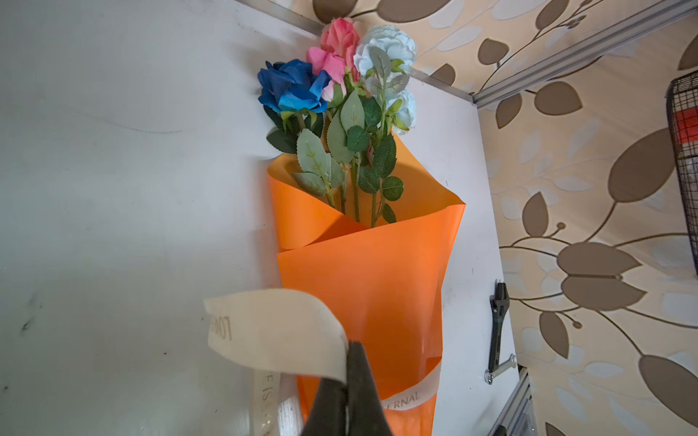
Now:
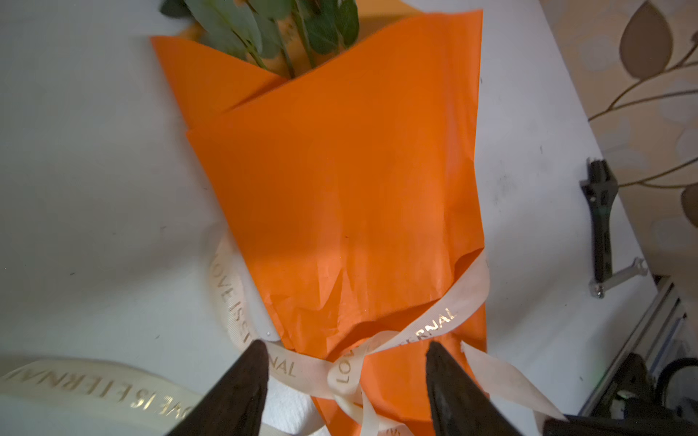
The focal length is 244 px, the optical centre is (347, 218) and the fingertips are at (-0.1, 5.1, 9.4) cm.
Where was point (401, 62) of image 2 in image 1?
[422, 235]
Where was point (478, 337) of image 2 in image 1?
[429, 415]
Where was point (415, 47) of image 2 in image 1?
[430, 228]
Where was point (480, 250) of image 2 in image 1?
[440, 358]
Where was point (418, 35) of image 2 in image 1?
[433, 221]
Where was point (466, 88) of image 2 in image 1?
[448, 248]
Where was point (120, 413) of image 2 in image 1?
out of view
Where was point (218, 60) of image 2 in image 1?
[313, 203]
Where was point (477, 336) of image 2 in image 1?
[429, 415]
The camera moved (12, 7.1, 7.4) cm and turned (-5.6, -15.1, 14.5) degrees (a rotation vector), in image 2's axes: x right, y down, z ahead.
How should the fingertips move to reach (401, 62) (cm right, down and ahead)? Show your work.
Match in image 1: (422, 235)
Lens distortion: small, but non-square pixels can throw off triangulation
Depth by eye ≈ 18.4 cm
Right of the camera ≈ 4.0 cm
Down from the camera ≈ -11.0 cm
From the fingertips = (right, down, depth) - fingertips = (4.0, -11.0, 18.4) - (-0.1, 5.1, 9.4) = (4.1, -16.1, 9.0) cm
Would closing now pinch that exact spot? no
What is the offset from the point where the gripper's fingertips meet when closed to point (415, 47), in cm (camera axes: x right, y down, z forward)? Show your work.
Match in image 1: (430, 228)
Lens distortion: small, but non-square pixels can throw off triangulation
Depth by eye ≈ 18.6 cm
Right of the camera ≈ 5.2 cm
Down from the camera ≈ -12.2 cm
From the fingertips = (right, down, depth) - fingertips = (5.2, -12.2, 18.6) - (-0.1, 5.1, 9.4) = (5.3, -17.3, 9.2) cm
Would closing now pinch that exact spot? no
